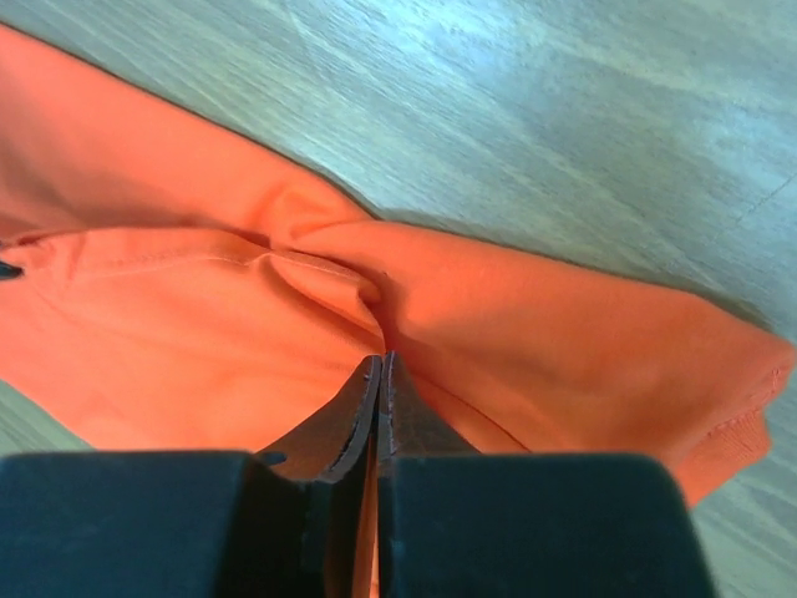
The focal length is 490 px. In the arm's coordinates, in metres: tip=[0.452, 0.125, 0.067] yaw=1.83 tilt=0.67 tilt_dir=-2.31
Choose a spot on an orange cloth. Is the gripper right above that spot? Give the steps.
Orange cloth: at (203, 292)
Where the gripper would land: (412, 338)
Gap right in the picture ≈ -0.082 m
Gap up in the picture ≈ 0.011 m
Picture right, in the arm's axes = (cos(yaw), sin(yaw)) = (cos(1.83), sin(1.83)) = (-0.256, 0.967)
Picture up, in the arm's axes = (-sin(yaw), cos(yaw)) = (-0.967, -0.256)
Move = gap right × picture right + gap up × picture up = -0.082 × (-0.256, 0.967) + 0.011 × (-0.967, -0.256) = (0.010, -0.082) m
Target = tip + move = (0.452, 0.125) + (0.010, -0.082) = (0.462, 0.043) m
Length of the move = √(0.010² + (-0.082)²) = 0.083 m
Lined up (within 0.02 m)? 0.083 ≥ 0.02, so no
